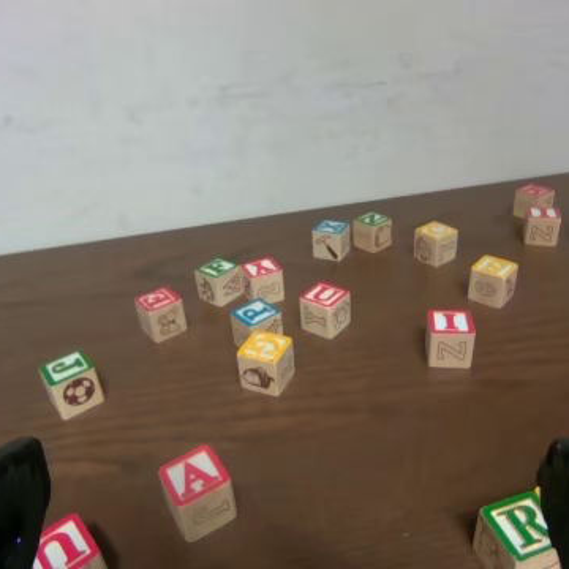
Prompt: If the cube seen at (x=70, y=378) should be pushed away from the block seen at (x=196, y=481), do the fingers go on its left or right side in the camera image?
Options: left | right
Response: right

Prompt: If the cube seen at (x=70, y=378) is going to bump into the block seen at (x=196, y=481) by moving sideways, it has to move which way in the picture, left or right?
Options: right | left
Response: right

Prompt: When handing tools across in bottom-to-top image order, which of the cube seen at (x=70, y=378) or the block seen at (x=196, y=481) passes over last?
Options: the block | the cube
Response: the cube

